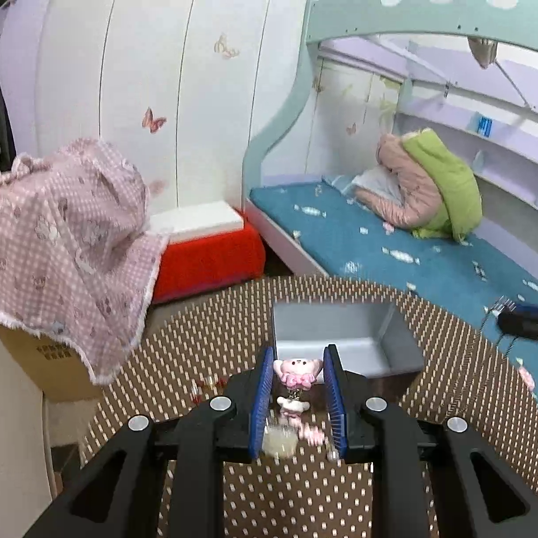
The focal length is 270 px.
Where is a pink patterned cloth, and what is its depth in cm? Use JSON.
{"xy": [72, 286], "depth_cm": 51.3}
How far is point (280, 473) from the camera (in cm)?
19.8
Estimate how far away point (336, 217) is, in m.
1.310
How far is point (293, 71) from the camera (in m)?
1.154
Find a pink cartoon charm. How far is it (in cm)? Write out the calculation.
Position in the image: (298, 373)
Edges: (297, 359), (297, 388)
Apparent span = 388 - 359 = 29 px
Real span: about 1.3 cm
Distance from the camera = focal length * real span / apparent span = 270 * 1.3 / 29 = 12.1 cm
